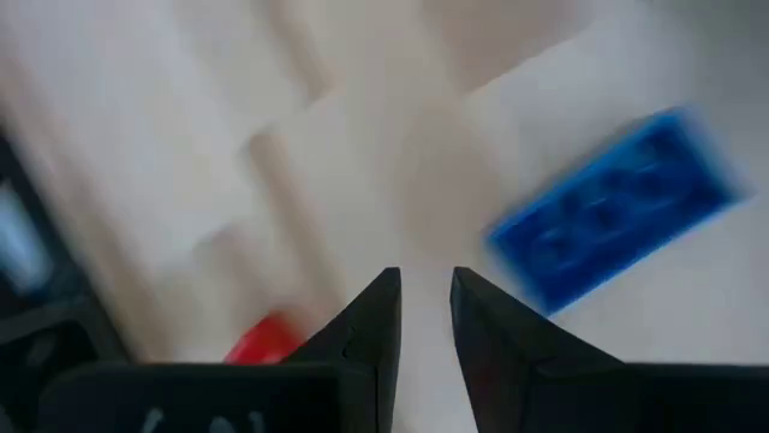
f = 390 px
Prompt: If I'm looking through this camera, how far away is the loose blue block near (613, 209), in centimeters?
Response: 12.7

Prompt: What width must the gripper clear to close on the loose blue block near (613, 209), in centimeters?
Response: 3.6

